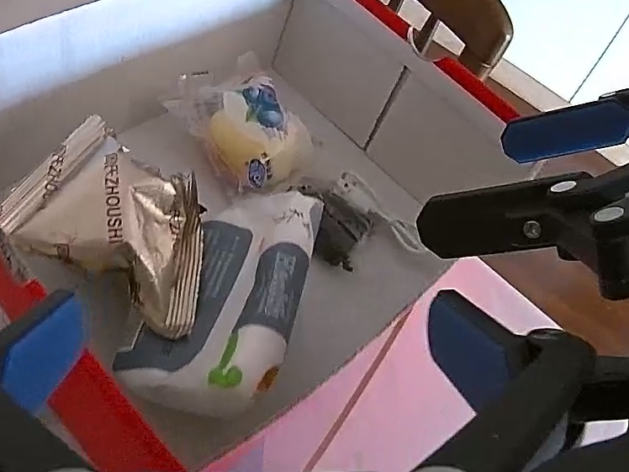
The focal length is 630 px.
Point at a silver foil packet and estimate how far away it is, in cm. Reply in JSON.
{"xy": [92, 209], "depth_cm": 27.1}
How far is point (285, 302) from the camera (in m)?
0.26
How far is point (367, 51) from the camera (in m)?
0.40
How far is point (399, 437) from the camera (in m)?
0.31
